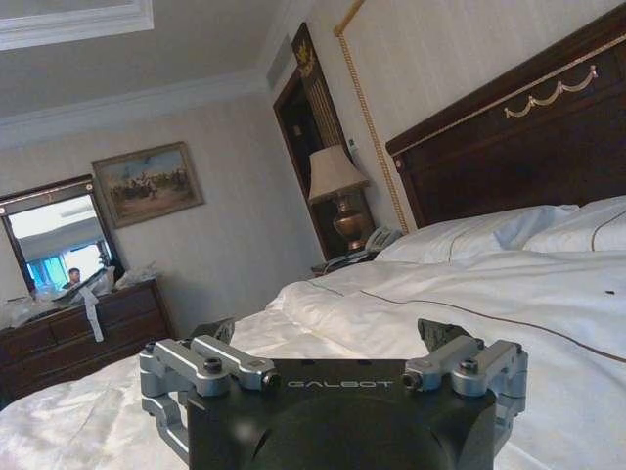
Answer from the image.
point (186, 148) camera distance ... 361 centimeters
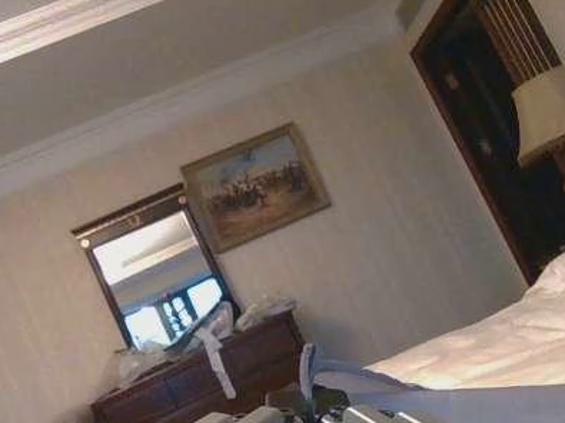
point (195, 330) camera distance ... 306 centimeters
